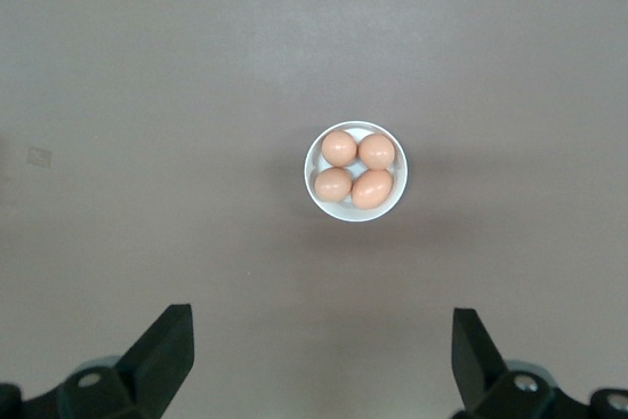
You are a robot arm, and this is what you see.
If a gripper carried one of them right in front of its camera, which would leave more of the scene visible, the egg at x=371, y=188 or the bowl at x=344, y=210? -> The egg.
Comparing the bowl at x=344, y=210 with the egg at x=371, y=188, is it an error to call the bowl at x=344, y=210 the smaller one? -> Yes.
